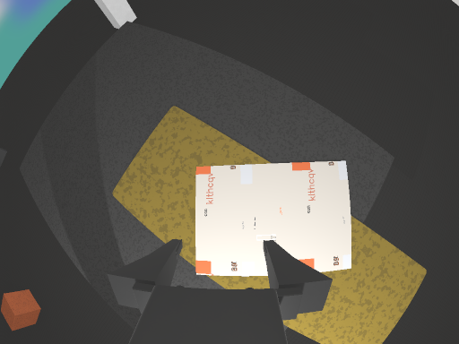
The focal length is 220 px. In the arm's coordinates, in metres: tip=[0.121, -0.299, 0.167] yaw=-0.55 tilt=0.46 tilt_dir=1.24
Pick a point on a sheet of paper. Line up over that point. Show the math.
Sheet of paper: at (272, 211)
Spot straight below the gripper: (243, 230)
Gap right in the image ≈ 0.052 m
Gap up in the image ≈ 0.033 m
Image right, in the arm's axes = (cos(yaw), sin(yaw)) = (cos(-0.55), sin(-0.55)) = (0.853, -0.523)
Image up, in the arm's axes = (-sin(yaw), cos(yaw)) = (0.523, 0.853)
Move = gap right * image right + gap up * image up = 0.052 * (0.853, -0.523) + 0.033 * (0.523, 0.853) = (0.062, 0.001) m
Goal = tip + move = (0.121, -0.299) + (0.062, 0.001) = (0.183, -0.298) m
Distance to move = sqrt(0.062^2 + 0.001^2) = 0.062 m
Lined up before the move (within 0.02 m)? 0.062 >= 0.02, so no
